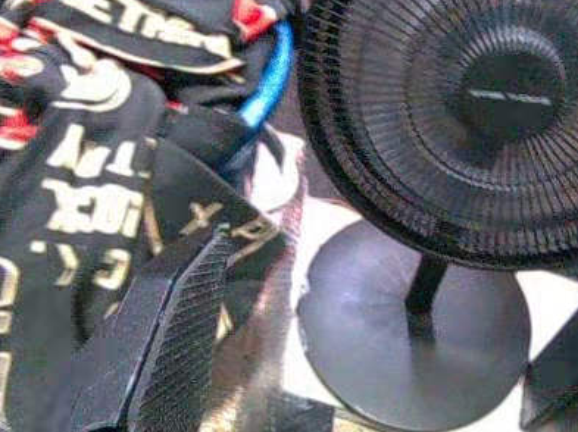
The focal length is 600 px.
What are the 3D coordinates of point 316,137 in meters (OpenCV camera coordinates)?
(0.024, -0.068, 0.515)

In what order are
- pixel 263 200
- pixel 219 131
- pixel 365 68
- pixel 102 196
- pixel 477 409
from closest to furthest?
pixel 102 196, pixel 219 131, pixel 263 200, pixel 365 68, pixel 477 409

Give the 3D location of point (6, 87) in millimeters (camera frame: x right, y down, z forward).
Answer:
(-144, -66, 317)

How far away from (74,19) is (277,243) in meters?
0.181

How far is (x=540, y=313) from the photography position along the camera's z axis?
829 millimetres

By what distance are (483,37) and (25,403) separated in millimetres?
370

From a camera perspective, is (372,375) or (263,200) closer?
(263,200)

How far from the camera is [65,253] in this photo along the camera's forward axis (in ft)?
0.927

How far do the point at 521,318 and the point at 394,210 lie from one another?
1.287 ft

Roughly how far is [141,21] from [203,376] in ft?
0.993

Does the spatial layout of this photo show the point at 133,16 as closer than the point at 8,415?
No

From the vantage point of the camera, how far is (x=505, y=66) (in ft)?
1.419

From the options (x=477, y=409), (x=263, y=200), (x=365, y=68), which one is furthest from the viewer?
(x=477, y=409)

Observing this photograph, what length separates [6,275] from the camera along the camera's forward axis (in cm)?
28.3

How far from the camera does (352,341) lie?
79.1cm

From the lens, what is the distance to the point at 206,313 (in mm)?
105

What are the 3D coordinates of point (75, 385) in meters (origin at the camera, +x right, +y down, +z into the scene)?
(-0.026, 0.021, 0.078)

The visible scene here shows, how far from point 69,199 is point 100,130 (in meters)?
0.041

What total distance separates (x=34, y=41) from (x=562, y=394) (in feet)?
2.032

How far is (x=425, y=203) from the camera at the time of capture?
0.515m

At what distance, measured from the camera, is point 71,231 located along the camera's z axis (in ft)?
0.925

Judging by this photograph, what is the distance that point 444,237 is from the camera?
520 mm
